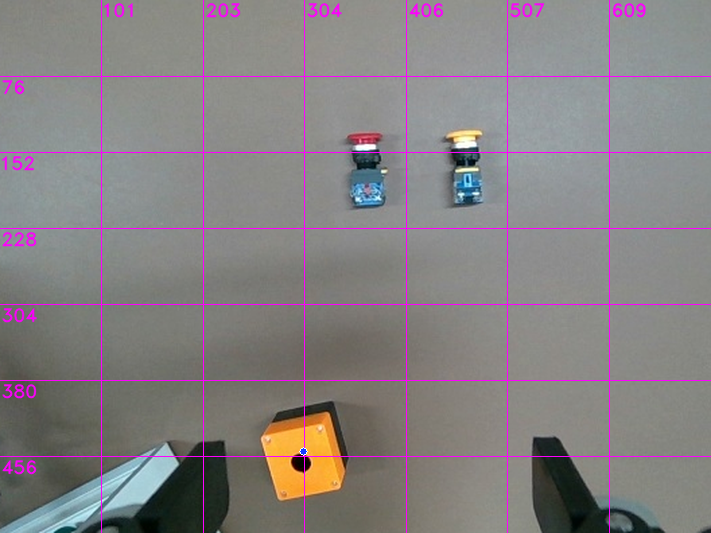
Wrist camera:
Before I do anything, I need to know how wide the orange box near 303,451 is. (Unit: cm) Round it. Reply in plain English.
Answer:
The breadth of the orange box near 303,451 is about 8 cm.
